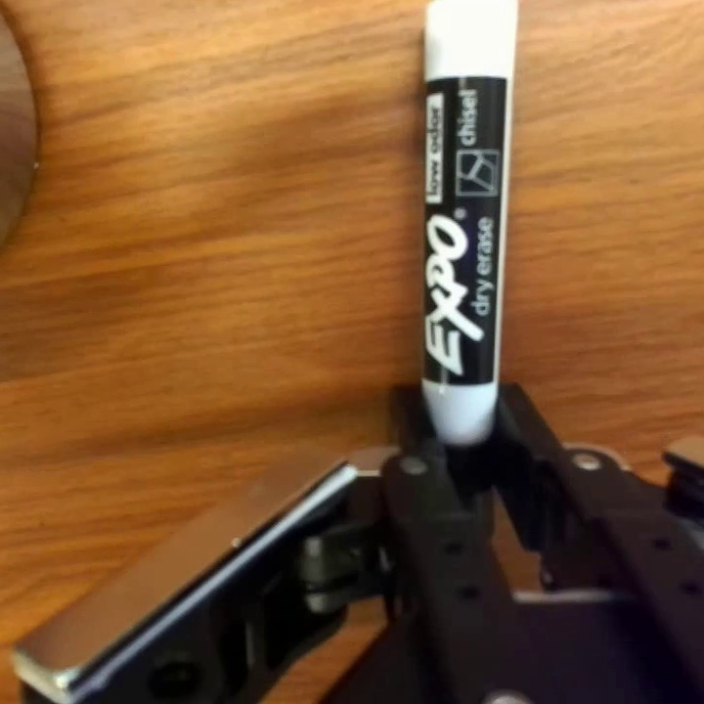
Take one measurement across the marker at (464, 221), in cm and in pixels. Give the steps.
True span ≈ 1.6 cm
Edges: (425, 220), (506, 223)
Apparent span = √((506 − 425)² + (223 − 220)²) = 81 px
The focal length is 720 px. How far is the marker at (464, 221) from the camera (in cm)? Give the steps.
Depth = focal length × true span / apparent span = 720 × 1.6 / 81 = 14.2 cm
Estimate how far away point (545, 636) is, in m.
0.086
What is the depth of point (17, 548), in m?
0.197
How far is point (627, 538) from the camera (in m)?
0.098
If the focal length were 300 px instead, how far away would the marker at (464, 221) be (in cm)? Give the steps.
Depth = focal length × true span / apparent span = 300 × 1.6 / 81 = 5.9 cm
